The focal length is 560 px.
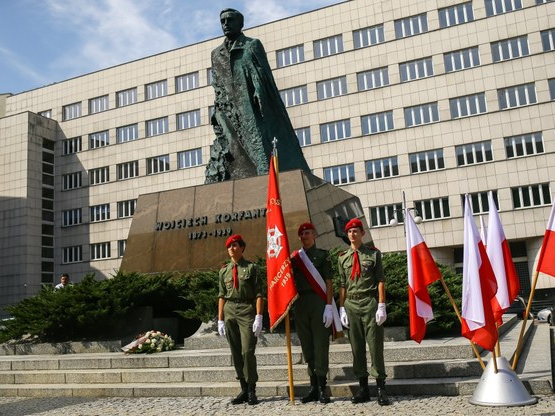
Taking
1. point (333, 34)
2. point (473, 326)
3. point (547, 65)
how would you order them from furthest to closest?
point (333, 34) → point (547, 65) → point (473, 326)

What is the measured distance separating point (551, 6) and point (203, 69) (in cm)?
2509

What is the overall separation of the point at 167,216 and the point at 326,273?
6210mm

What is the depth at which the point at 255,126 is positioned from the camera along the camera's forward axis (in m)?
12.7

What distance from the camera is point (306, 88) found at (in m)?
40.6

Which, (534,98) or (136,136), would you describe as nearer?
(534,98)

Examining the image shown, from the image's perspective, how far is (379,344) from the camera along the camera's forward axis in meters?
6.19

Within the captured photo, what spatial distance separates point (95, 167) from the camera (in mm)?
48914

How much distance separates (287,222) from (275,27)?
113 feet

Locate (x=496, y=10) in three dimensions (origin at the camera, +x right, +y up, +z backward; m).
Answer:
(14.03, 12.65, -35.43)

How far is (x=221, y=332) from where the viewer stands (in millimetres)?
6721

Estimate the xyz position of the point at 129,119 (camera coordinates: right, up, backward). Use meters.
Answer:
(-12.56, 7.51, -47.68)

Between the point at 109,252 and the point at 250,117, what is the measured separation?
3725cm

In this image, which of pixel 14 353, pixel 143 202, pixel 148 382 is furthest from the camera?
pixel 143 202

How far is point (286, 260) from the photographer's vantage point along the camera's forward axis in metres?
6.64

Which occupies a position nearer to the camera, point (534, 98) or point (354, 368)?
point (354, 368)

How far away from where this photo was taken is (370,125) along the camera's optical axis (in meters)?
38.4

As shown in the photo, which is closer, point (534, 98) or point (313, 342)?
point (313, 342)

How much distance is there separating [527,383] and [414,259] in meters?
1.79

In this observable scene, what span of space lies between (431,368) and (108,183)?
4448 cm

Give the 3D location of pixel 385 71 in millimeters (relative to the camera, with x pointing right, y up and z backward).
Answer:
(7470, 9440, -38430)

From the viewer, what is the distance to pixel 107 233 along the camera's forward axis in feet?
154

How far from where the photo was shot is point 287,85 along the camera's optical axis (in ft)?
135
